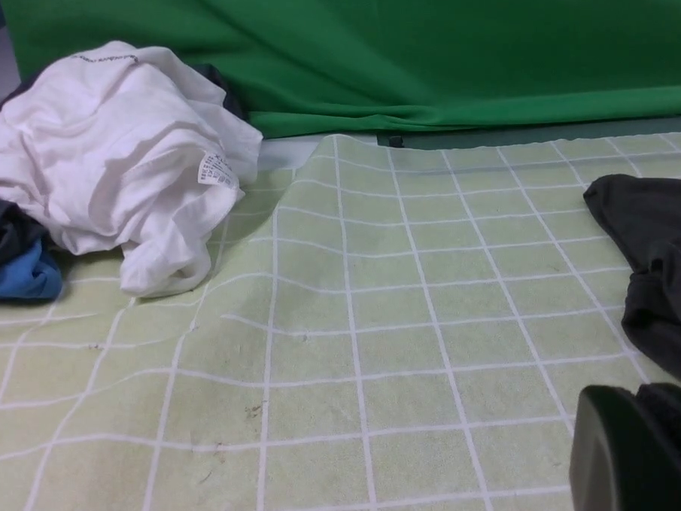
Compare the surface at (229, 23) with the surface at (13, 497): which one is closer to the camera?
The surface at (13, 497).
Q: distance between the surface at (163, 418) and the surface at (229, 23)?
388 millimetres.
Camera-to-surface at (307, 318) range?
393 millimetres.
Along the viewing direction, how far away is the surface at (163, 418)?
320 millimetres.
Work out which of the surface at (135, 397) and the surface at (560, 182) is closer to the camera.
The surface at (135, 397).
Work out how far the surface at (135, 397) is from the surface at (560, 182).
354 millimetres.
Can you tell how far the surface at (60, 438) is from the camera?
312 millimetres.
